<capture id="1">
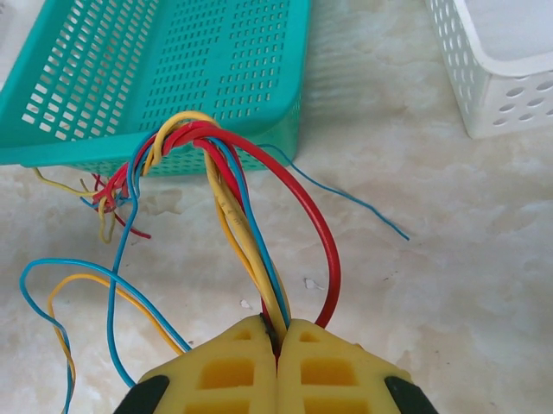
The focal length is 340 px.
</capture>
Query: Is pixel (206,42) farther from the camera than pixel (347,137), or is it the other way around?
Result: pixel (206,42)
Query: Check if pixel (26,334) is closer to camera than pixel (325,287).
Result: no
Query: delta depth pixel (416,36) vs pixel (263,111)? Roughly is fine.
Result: 0.11 meters
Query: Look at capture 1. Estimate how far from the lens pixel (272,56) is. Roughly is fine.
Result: 0.33 meters
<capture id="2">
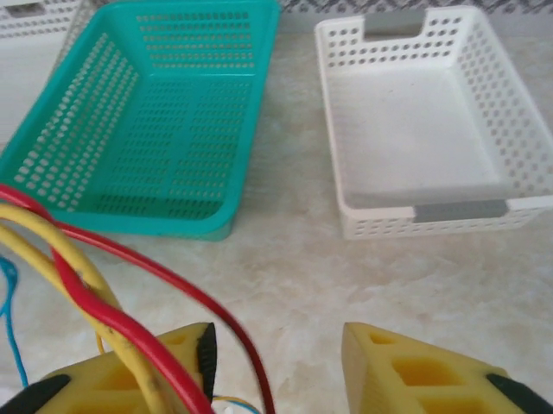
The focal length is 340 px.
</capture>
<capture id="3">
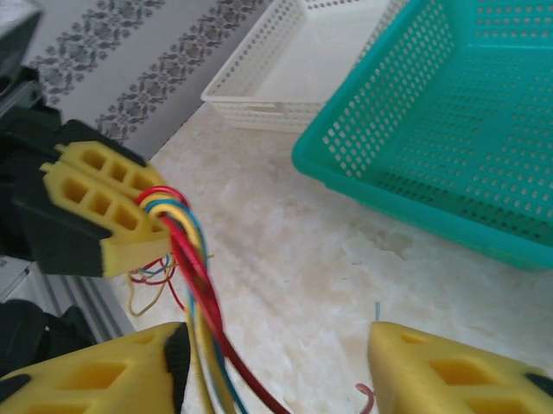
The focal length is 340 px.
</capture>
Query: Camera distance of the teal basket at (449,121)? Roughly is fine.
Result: 0.41 meters
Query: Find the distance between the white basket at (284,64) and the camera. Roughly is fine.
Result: 0.65 meters
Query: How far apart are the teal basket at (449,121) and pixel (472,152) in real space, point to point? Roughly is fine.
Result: 0.06 meters
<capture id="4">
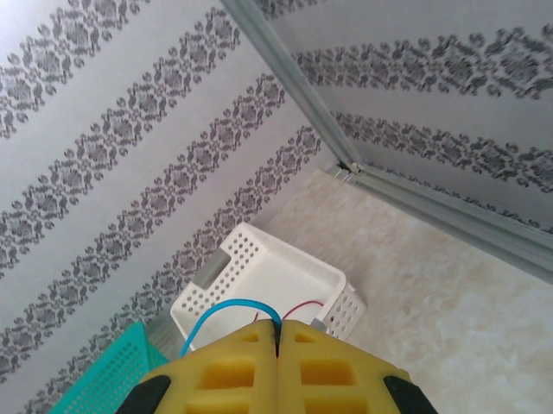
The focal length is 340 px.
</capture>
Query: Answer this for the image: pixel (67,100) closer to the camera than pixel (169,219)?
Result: yes
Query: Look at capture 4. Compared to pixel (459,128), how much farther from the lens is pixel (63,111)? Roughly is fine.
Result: 0.13 meters
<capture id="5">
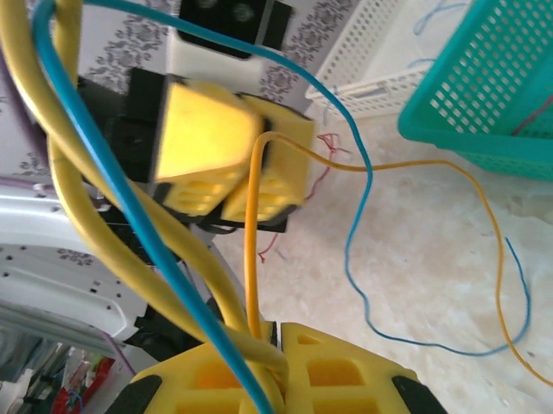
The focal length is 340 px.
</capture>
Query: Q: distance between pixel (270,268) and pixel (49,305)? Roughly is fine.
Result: 0.29 meters
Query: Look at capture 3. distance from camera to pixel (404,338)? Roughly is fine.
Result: 0.08 meters
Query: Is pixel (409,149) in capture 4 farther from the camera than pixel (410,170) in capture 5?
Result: yes
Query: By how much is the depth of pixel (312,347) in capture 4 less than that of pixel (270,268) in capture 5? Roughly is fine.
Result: 0.46 meters
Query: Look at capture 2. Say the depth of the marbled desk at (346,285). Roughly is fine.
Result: 0.35 meters
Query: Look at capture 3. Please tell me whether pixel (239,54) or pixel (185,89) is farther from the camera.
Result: pixel (185,89)
